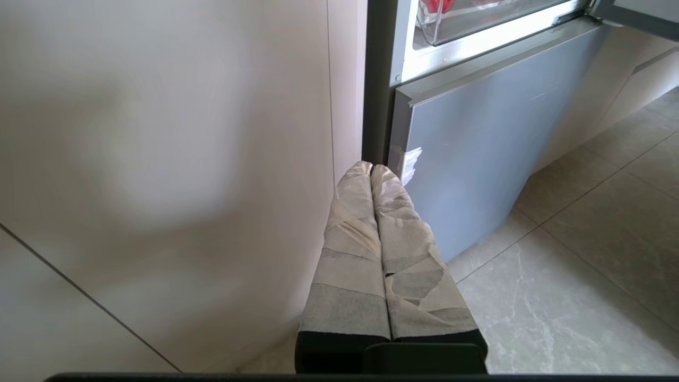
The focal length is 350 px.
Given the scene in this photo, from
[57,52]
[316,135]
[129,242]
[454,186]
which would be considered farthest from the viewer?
[454,186]

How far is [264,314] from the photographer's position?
0.850 meters

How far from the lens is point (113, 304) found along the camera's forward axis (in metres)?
0.538

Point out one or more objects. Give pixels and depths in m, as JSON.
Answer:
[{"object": "tiled floor", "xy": [584, 255], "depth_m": 1.226}]

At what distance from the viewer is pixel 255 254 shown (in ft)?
2.205

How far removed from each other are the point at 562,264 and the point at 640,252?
11.80 inches

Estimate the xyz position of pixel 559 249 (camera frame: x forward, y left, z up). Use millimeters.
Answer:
(1244, -797, -188)

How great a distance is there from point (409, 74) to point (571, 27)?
1.402 feet

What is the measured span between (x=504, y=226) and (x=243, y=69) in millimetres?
1187

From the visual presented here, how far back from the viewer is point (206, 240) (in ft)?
1.871

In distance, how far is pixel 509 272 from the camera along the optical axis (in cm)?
118.8

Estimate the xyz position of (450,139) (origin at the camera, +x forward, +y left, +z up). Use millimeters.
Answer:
(662, -214, 109)

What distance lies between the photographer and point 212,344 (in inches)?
31.34

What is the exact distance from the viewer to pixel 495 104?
67.4cm

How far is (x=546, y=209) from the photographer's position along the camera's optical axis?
135.7 centimetres

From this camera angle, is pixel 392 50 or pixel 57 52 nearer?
pixel 57 52

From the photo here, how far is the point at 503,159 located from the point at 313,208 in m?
0.517

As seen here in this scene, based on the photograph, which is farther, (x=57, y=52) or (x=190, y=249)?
(x=190, y=249)
